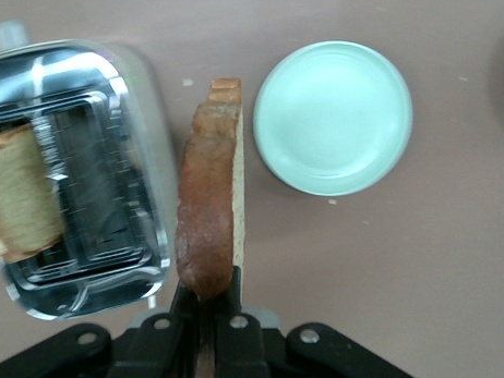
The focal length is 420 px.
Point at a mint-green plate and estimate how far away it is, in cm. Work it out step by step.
Location: (334, 109)
Edges: (254, 118), (411, 118)
Apparent span = 411 − 254 = 157 px
Actual span ≈ 20.4 cm
Depth = focal length × actual span ÷ apparent span = 420 × 20.4 ÷ 157 = 54.6 cm
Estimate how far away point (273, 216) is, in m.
0.579
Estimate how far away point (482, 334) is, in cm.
63.5
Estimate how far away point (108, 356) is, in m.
0.108
